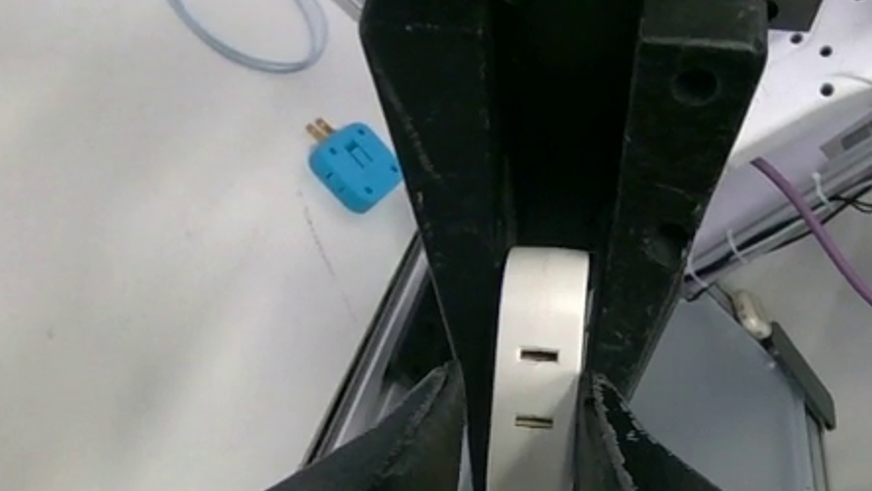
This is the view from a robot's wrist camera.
If pixel rows were numbered from the bottom of the photo upward, which of the blue plug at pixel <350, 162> or the white plug block at pixel <543, 319> would sit on a lower-numbered row?
Answer:
the white plug block
To bring the blue plug and the gripper together by moving only the blue plug, which way should it go in the camera view: left or right?
Answer:
right
If a portrait-mode effect kept the foreground crisp and blurred the background, which of the blue plug or the white plug block at pixel <543, 319> would end up sharper?
Answer:
the white plug block
From the camera's view, the space between the white plug block at pixel <543, 319> and the blue plug lies on which side of the blue plug, right or left?
Answer:
right
